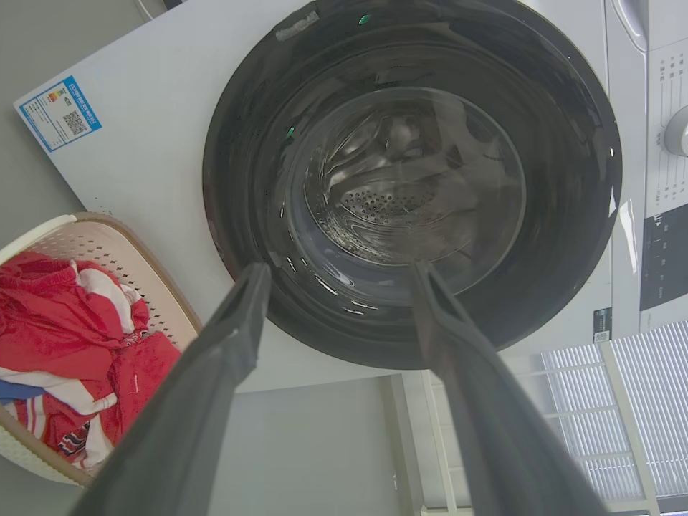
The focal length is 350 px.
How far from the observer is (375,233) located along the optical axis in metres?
0.530

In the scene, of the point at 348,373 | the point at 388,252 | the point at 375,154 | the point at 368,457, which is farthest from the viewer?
the point at 368,457

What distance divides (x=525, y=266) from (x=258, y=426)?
2.325ft

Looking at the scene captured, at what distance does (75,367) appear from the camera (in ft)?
1.364

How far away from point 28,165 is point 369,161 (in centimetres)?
49.1

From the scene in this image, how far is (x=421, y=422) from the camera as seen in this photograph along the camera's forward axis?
183.7 centimetres

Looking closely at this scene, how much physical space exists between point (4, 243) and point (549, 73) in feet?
2.203

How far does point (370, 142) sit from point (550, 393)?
186.2 cm

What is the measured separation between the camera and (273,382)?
68.7 centimetres

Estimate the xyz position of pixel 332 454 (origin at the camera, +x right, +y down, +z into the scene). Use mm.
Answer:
(-36, 627, 1127)

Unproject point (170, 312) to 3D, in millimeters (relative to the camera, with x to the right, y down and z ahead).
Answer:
(-260, 81, 531)

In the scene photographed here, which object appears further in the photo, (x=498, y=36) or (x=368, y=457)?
(x=368, y=457)

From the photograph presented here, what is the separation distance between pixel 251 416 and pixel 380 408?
0.947 m

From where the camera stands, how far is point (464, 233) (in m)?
0.484

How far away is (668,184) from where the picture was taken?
1.327ft

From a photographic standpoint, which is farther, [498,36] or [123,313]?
[123,313]

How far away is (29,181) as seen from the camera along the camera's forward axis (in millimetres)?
495

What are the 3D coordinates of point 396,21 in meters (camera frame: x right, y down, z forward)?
(0.050, -0.226, 0.323)

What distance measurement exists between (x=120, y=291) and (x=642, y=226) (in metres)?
0.694

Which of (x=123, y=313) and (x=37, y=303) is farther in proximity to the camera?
(x=123, y=313)

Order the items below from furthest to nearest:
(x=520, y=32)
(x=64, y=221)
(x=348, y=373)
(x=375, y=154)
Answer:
(x=348, y=373) > (x=375, y=154) > (x=64, y=221) > (x=520, y=32)

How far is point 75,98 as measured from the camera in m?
0.443

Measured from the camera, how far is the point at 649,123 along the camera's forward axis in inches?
14.48
